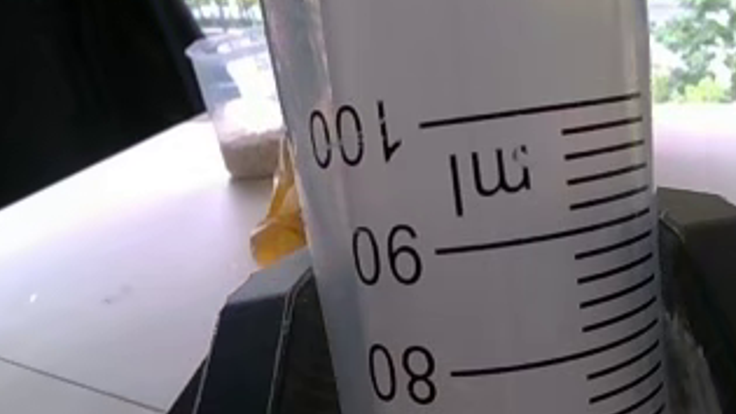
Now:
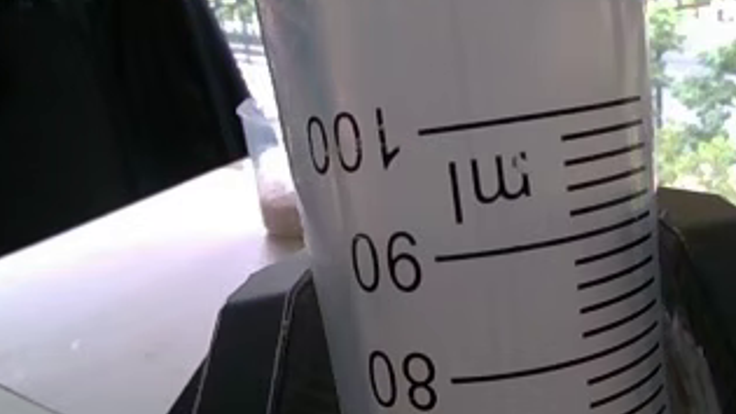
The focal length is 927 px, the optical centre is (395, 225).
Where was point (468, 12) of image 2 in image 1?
moved
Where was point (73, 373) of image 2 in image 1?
[34, 327]
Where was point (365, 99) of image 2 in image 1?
moved
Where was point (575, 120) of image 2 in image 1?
moved
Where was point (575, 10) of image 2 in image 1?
moved
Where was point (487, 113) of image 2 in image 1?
moved
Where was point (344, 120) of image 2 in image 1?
moved
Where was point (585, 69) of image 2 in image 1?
moved
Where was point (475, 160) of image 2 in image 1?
moved
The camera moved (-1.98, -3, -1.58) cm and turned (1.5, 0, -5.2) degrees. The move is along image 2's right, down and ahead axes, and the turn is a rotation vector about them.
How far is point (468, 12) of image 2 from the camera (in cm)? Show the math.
In image 1: it moved, so can't triangulate
Depth ~ 7.3 cm
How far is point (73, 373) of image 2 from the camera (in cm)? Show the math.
In image 1: (34, 327)
Lens distortion: small
Corrected for the turn = (34, 327) rotated by (-1.5, 0, 5.2) degrees = (24, 318)
Disparity in y = 318 - 373 = -55 px
Pixels from centre = 318 - 225 = 93 px
Depth = (focal length * move down - pixels from centre * move ahead) / disparity = (927 * (-3) - 93 * (-1.58)) / (-55) = (-2781 - (-146.94)) / (-55) = -2634.06 / (-55) = 47.9 cm
